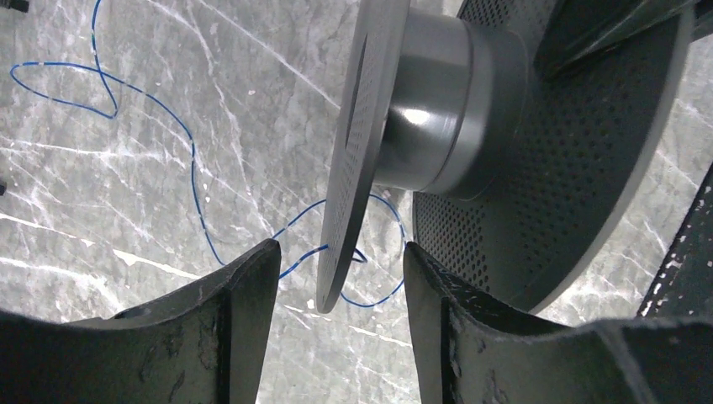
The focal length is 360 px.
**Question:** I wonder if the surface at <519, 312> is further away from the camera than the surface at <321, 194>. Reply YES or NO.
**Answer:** NO

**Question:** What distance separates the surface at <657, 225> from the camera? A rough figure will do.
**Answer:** ~28 centimetres

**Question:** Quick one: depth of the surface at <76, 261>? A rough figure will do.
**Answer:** ~32 centimetres

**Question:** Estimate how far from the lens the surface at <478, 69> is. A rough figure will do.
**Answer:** ~14 centimetres

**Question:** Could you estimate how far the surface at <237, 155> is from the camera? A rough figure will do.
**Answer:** ~29 centimetres

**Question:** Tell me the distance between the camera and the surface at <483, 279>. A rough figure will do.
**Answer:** ~15 centimetres

